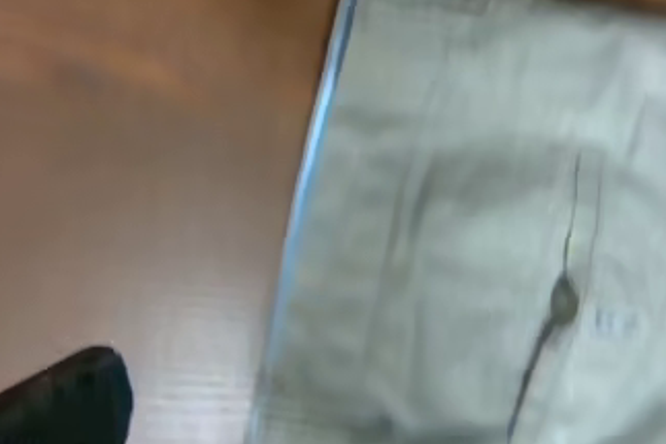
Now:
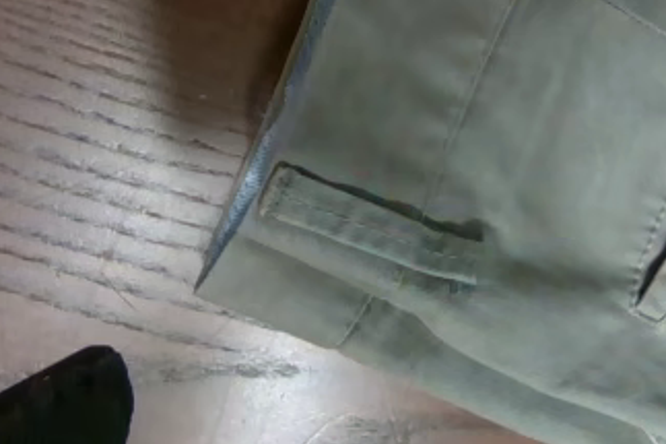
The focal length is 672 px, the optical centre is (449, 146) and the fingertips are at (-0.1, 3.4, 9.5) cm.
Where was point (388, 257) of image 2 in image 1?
out of view
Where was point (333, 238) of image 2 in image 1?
out of view
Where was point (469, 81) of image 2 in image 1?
[361, 340]
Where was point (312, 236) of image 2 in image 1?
out of view
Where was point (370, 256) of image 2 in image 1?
out of view
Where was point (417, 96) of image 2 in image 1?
[333, 355]
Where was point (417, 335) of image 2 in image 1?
out of view
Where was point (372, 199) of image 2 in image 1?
[316, 424]
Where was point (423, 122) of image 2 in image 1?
[340, 370]
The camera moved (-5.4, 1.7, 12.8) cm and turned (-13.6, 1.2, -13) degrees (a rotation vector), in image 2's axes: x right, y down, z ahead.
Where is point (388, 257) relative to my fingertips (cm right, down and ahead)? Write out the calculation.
In image 1: out of view, so can't triangulate
Depth ≈ 14.1 cm
Right of the camera = (x − centre x) × depth ÷ focal length = (388 − 449) × 14.1 ÷ 672 = -1.3 cm
Down from the camera = (y − centre y) × depth ÷ focal length = (257 − 146) × 14.1 ÷ 672 = 2.3 cm
From the fingertips = (right, down, depth) − fingertips = (-1.3, 2.3, 14.1) − (-0.1, 3.4, 9.5) = (-1.2, -1.1, 4.6) cm
Is that point where the fingertips would close? no
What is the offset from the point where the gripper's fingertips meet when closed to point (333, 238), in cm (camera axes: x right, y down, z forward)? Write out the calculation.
In image 1: out of view, so can't triangulate
Depth ≈ 13.8 cm
Right of the camera = (x − centre x) × depth ÷ focal length = (333 − 449) × 13.8 ÷ 672 = -2.4 cm
Down from the camera = (y − centre y) × depth ÷ focal length = (238 − 146) × 13.8 ÷ 672 = 1.9 cm
From the fingertips = (right, down, depth) − fingertips = (-2.4, 1.9, 13.8) − (-0.1, 3.4, 9.5) = (-2.3, -1.5, 4.3) cm
Is that point where the fingertips would close? no
